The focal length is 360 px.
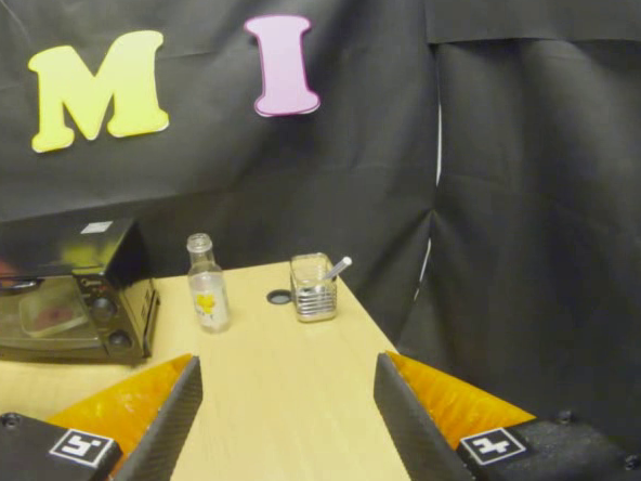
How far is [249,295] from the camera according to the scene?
2.111 feet

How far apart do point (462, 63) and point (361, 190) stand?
1.562 feet

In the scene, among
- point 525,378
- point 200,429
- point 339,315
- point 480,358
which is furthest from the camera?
point 480,358

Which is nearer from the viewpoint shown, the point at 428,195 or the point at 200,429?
the point at 200,429

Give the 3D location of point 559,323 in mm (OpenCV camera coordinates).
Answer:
(534, 209, 611)

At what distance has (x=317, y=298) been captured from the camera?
0.552 meters

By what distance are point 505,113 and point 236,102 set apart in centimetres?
61.9

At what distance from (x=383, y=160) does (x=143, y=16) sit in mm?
741

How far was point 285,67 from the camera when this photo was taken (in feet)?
2.350

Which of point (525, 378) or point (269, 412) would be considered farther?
point (525, 378)

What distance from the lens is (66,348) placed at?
0.408 meters

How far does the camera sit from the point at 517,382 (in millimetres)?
715

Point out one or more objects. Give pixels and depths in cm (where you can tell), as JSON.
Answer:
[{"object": "oven", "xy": [53, 296], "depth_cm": 36.6}, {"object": "wire mesh holder", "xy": [313, 289]}]

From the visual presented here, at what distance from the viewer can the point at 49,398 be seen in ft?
1.135

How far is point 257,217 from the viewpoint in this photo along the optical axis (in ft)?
2.697

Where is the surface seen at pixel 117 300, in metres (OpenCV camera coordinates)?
(-0.264, 0.093, 0.393)

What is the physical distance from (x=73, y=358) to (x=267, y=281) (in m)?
0.414

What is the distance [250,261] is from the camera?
0.857 m
